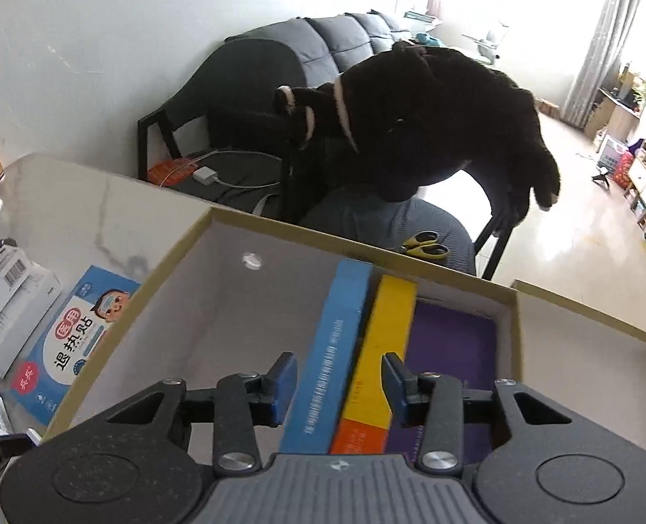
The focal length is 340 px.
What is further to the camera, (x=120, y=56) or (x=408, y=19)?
(x=408, y=19)

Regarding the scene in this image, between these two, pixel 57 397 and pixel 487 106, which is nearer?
pixel 57 397

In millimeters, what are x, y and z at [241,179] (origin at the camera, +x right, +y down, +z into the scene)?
(-247, -249, 1007)

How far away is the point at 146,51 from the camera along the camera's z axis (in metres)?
0.784

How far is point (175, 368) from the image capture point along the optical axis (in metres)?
0.262

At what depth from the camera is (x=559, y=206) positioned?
1966 millimetres

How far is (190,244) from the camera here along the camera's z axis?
244 mm

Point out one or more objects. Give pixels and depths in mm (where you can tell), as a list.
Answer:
- blue fever-patch box [331,357]: 187 mm
- yellow box [384,343]
- cardboard box [183,255]: 239 mm
- black plush toy [419,117]: 723 mm

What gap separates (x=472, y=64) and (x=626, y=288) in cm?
174.9

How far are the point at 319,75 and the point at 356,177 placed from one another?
758mm

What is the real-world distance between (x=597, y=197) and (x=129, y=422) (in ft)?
10.369

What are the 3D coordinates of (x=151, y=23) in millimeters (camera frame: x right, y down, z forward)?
(-507, -703, 740)

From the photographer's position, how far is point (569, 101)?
3034 mm

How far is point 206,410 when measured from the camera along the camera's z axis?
0.274 feet

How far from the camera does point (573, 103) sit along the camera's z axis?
3016mm

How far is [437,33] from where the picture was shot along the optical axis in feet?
10.615

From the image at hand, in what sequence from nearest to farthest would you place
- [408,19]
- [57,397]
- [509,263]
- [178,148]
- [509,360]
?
1. [509,360]
2. [57,397]
3. [178,148]
4. [509,263]
5. [408,19]

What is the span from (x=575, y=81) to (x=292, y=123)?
4.055m
